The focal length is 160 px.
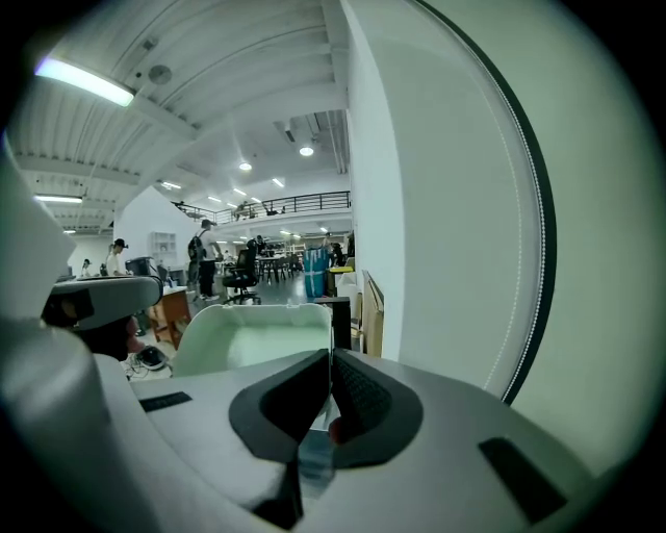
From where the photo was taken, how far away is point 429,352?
0.497 feet

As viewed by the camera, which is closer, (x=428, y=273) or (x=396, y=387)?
(x=396, y=387)

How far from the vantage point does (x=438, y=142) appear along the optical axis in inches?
4.81

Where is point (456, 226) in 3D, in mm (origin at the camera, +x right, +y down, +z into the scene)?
(125, -42, 130)

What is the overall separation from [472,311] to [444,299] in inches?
1.77

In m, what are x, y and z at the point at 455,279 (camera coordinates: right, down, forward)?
(0.126, 0.012, 0.135)

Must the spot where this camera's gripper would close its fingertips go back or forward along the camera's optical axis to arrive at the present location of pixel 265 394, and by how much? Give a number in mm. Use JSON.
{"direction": "back", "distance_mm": 54}

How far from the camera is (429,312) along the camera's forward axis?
0.470ft

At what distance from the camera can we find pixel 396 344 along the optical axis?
176mm

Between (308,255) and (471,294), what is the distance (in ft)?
9.432

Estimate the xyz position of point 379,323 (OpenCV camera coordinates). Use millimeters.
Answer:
(85, 101, 268)

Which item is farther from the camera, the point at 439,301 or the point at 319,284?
the point at 319,284

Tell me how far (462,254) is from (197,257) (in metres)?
3.657

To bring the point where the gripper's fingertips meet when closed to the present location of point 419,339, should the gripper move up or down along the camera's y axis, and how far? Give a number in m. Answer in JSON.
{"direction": "down", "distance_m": 0.027}

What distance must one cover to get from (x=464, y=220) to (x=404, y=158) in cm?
8.8

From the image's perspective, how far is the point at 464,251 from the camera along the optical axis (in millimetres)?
131

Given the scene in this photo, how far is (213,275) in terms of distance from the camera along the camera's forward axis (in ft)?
9.395

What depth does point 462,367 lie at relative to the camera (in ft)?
0.483

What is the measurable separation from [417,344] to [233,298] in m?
3.289

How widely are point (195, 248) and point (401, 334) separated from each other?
3635 mm

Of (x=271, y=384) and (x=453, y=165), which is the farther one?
(x=453, y=165)

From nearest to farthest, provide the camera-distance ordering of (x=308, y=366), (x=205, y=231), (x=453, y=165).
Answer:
(x=308, y=366)
(x=453, y=165)
(x=205, y=231)

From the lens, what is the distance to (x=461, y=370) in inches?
5.83

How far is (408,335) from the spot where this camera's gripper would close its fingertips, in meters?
0.105

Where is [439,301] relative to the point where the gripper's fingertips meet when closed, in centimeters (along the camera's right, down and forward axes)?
(11.7, -1.8, 3.3)

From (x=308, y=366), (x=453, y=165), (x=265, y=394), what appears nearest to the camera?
(x=265, y=394)

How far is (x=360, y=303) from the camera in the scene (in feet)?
4.055
